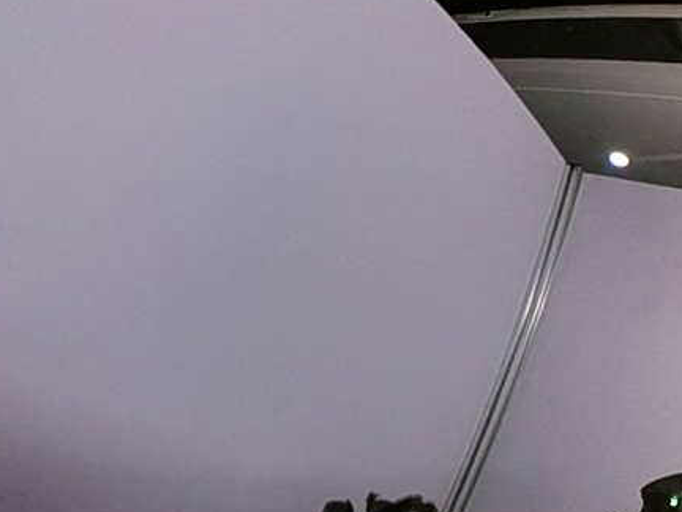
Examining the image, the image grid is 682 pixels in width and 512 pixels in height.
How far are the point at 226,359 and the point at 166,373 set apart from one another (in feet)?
0.219

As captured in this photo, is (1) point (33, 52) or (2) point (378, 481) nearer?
(1) point (33, 52)

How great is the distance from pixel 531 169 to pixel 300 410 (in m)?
0.540

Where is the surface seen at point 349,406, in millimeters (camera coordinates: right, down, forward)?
(10, 191, 666)

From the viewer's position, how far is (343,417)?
26.09 inches

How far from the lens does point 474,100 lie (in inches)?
27.60

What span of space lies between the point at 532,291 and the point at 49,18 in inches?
33.42

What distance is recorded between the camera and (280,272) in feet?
1.798

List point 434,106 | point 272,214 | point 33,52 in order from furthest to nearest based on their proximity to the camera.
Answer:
point 434,106 → point 272,214 → point 33,52

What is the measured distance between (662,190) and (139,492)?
2.988 ft

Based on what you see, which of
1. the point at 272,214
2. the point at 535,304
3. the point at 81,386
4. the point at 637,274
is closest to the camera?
the point at 81,386

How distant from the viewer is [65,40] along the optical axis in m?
0.353

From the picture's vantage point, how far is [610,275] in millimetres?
856

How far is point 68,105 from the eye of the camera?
1.213 ft

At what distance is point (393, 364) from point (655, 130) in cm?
275.2

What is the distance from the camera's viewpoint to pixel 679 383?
0.722 m

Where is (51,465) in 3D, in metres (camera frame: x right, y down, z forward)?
(-0.263, 0.189, 0.416)

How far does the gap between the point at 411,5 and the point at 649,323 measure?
625mm

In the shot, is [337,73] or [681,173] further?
[681,173]

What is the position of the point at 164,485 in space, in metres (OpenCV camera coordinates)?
(-0.183, 0.238, 0.504)

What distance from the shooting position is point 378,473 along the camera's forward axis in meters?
0.741

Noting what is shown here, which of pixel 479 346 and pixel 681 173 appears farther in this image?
pixel 681 173

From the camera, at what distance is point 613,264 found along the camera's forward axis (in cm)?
85.6
